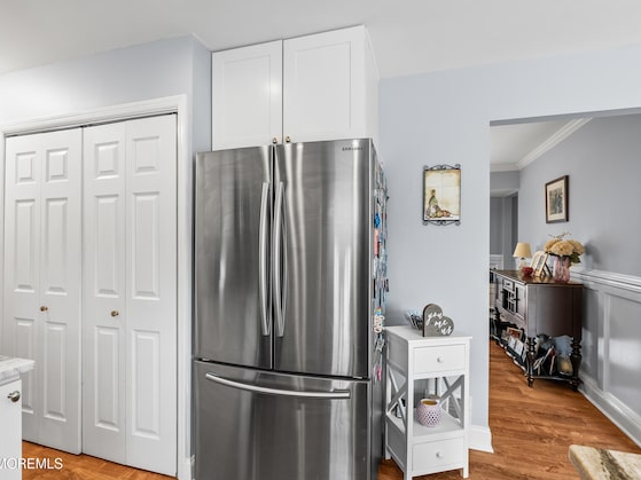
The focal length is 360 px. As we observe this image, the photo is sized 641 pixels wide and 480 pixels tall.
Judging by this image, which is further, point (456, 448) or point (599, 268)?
point (599, 268)

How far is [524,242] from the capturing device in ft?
16.6

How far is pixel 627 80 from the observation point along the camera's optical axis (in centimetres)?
214

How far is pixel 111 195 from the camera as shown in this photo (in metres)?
2.11

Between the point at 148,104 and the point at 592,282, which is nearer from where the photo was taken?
the point at 148,104

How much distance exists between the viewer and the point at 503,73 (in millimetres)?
2315

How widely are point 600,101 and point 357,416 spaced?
2311 mm

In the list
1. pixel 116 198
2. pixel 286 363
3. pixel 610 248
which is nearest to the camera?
pixel 286 363

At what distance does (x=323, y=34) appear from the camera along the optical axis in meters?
1.92

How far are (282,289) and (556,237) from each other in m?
3.16

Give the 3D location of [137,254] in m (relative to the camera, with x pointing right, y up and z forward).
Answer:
(-1.07, -0.09, 2.06)

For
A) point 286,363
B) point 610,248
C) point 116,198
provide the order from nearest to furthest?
point 286,363 → point 116,198 → point 610,248

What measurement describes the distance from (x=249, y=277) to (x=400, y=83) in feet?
5.56

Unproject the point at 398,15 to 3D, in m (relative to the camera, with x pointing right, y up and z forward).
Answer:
(0.39, 1.14, 1.82)

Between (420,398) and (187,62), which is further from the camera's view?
(420,398)

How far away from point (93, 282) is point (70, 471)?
1094mm

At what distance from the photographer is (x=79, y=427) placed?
219cm

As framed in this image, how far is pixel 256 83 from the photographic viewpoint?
203 centimetres

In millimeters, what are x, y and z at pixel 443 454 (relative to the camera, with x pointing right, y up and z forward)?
(688, -1205, 2014)

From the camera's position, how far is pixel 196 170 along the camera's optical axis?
1930 millimetres

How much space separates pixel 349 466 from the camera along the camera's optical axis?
5.42ft

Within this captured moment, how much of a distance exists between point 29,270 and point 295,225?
1894 millimetres

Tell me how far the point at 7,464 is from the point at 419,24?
8.69 feet
